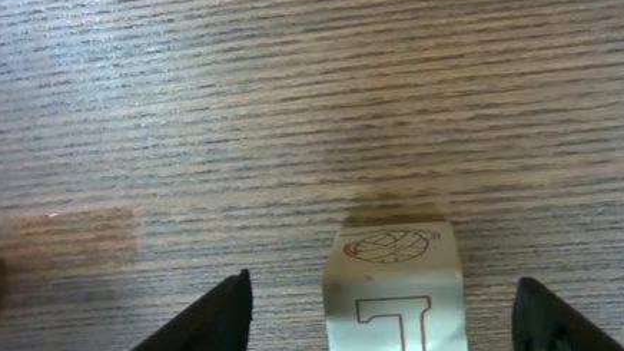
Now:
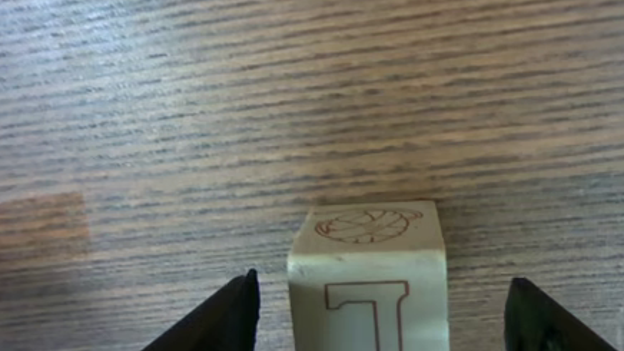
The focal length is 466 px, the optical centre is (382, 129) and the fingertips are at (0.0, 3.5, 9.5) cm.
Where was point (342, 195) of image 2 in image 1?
[370, 216]
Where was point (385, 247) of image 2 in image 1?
[408, 266]
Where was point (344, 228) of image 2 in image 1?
[370, 249]
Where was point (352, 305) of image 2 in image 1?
[381, 319]
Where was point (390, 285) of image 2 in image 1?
[413, 300]
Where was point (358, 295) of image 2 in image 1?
[385, 310]
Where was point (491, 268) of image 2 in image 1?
[505, 286]
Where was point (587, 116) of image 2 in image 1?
[595, 150]
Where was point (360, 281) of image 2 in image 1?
[387, 297]
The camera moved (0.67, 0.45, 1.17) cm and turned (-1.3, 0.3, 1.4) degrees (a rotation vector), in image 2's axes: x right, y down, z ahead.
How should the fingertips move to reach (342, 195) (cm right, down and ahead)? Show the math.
Match in image 1: (370, 216)
Lens distortion: small
Without the rotation = (370, 216) rotated by (1.3, -0.3, -1.4) degrees = (370, 205)
Shift in x = 370 - 342 = 28 px
Pixels from centre = 370 - 382 = -12 px
Depth = (focal length * move right - pixels from centre * move ahead) / shift = (466 * 0.67 - (-12) * 1.17) / 28 = (312.22 - (-14.04)) / 28 = 326.26 / 28 = 11.7 cm
Right of the camera = (x - centre x) * depth / focal length = (342 - 382) * 11.7 / 466 = -1.0 cm
Down from the camera = (y - centre y) * depth / focal length = (195 - 129) * 11.7 / 466 = 1.7 cm
From the fingertips = (right, down, depth) - fingertips = (-1.0, 1.7, 11.7) - (0.0, 3.5, 9.5) = (-1.0, -1.8, 2.2) cm
If I closed now, would that point be between the fingertips? no
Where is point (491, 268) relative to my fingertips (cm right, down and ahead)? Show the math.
Match in image 1: (505, 286)
Lens distortion: small, but there's too little parallax to triangulate reliably
Depth ~ 11.8 cm
Right of the camera = (x - centre x) * depth / focal length = (491 - 382) * 11.8 / 466 = 2.8 cm
Down from the camera = (y - centre y) * depth / focal length = (268 - 129) * 11.8 / 466 = 3.5 cm
From the fingertips = (right, down, depth) - fingertips = (2.8, 3.5, 11.8) - (0.0, 3.5, 9.5) = (2.8, 0.0, 2.3) cm
If I closed now, would that point be between the fingertips? no
